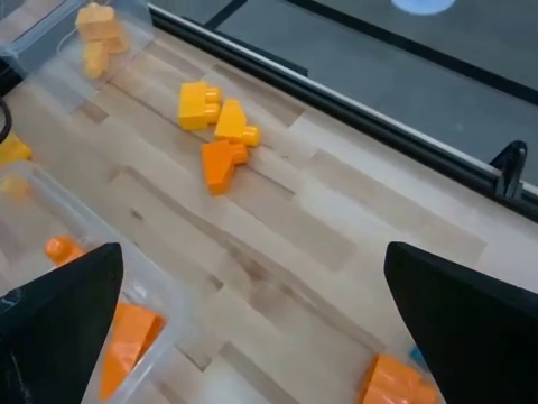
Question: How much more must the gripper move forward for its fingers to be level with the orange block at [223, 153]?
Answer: 0.370 m

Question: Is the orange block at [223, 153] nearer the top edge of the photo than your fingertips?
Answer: yes

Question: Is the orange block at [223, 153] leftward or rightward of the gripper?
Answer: left

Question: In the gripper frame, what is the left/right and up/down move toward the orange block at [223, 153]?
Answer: 0.018 m left, 0.055 m down

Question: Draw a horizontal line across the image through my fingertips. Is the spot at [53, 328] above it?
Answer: no

